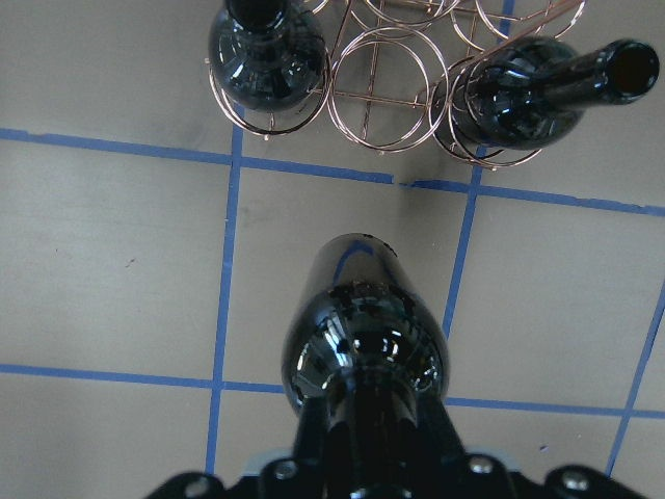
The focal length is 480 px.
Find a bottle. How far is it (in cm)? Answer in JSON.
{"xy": [266, 47], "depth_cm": 22.5}
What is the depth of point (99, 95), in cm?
43.7
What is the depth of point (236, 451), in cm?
54.0
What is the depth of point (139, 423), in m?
0.523
